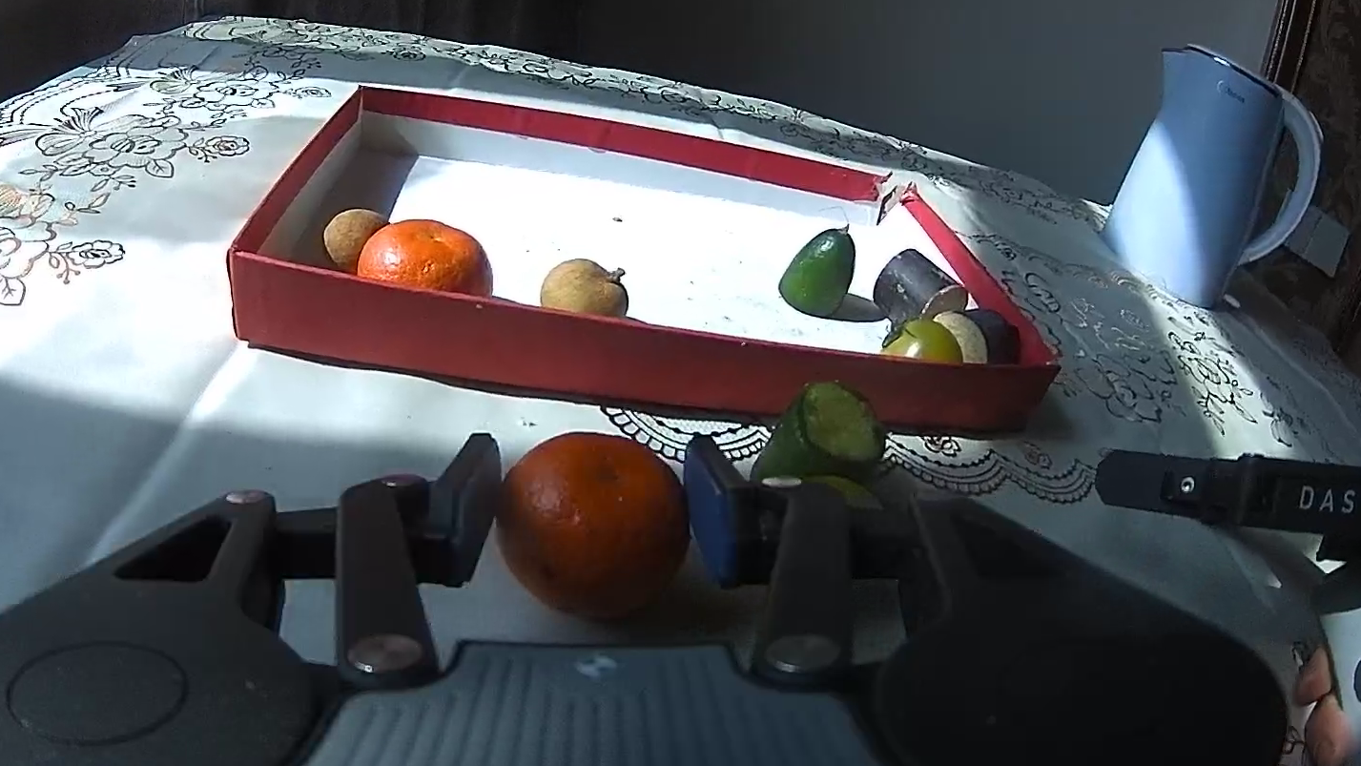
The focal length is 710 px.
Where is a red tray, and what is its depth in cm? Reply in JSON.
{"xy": [293, 303], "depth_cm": 20.8}
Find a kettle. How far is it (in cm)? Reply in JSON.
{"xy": [1188, 199], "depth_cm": 49.3}
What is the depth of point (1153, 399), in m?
0.315
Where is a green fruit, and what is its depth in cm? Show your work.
Position in the image: (817, 278)
Endpoints: (801, 311), (842, 229)
Apparent span = sqrt((842 - 801)^2 + (311 - 229)^2) = 92 px
Real span ≈ 4.1 cm
Distance from the camera = focal length * real span / apparent span = 710 * 4.1 / 92 = 31.6 cm
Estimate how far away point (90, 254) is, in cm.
23.4
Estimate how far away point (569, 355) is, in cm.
22.1
